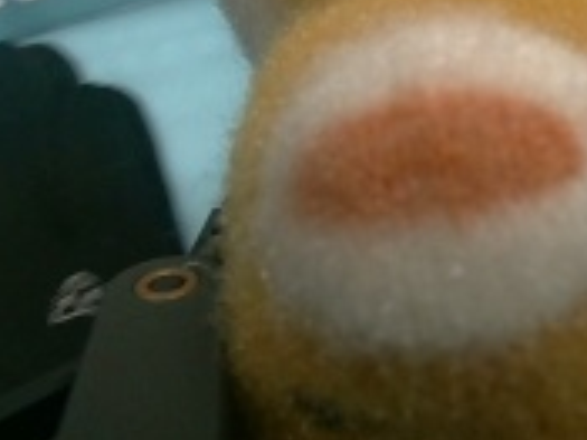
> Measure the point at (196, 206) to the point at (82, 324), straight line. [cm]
I get 5.5 centimetres.
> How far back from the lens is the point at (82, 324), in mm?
That's 219 millimetres.
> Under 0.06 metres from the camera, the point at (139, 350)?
No
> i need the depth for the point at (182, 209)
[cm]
25.3 centimetres.
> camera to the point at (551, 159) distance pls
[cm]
It's roughly 5.6 centimetres from the lens.
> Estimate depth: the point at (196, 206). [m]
About 0.253 metres from the camera.
